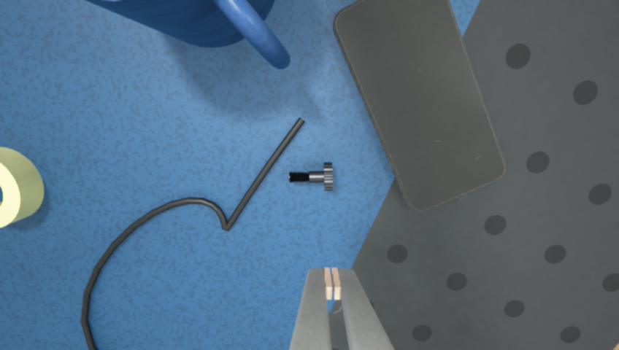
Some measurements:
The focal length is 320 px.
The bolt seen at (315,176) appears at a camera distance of 20.9 cm.
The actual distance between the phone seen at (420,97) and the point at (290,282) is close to 16.3 cm.
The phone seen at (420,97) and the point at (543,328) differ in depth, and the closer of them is the phone seen at (420,97).
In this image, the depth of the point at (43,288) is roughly 25.1 cm.
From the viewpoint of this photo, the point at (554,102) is 20.6 cm away.
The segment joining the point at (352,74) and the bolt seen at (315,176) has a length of 7.0 cm.
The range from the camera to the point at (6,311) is 25.7 cm.
